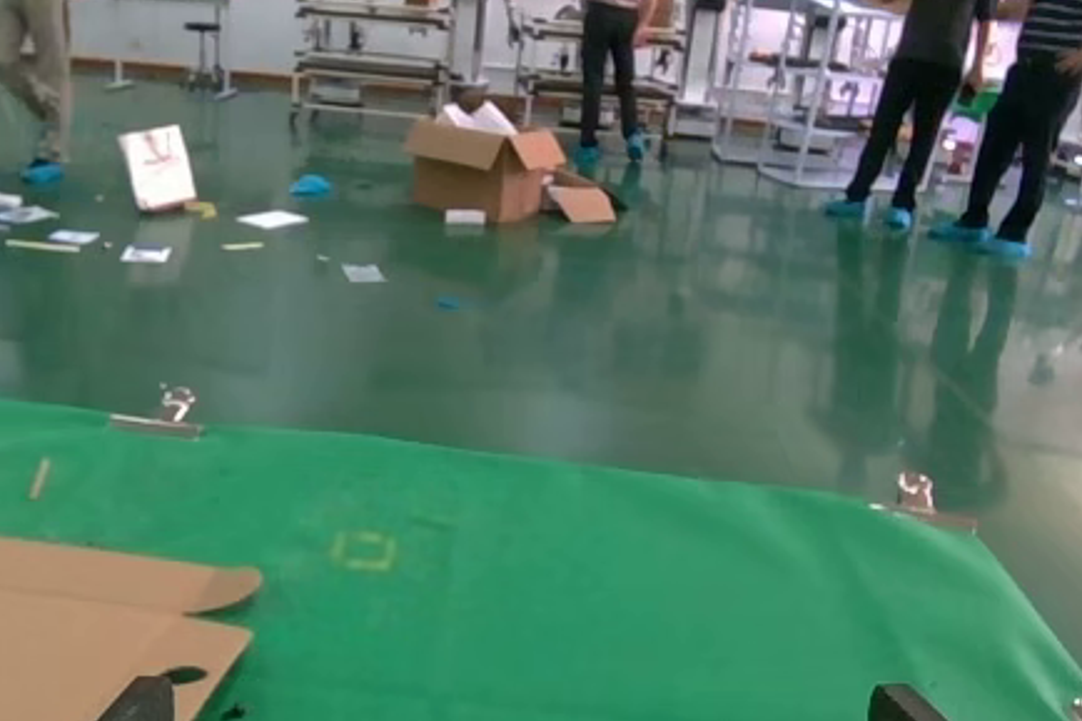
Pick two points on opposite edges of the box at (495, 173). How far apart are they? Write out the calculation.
True size ≈ 59.7 cm
Endpoints: (415, 167), (545, 177)
Size in pixels = √((545 − 415)² + (177 − 167)²) = 130 px
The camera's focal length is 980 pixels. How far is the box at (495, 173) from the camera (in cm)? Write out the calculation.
Depth = focal length × true size ÷ size in pixels = 980 × 59.7 ÷ 130 = 450.0 cm
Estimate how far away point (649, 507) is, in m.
0.720
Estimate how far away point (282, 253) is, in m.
3.854
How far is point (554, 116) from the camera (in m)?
5.958
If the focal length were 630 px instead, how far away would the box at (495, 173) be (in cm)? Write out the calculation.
Depth = focal length × true size ÷ size in pixels = 630 × 59.7 ÷ 130 = 289.3 cm
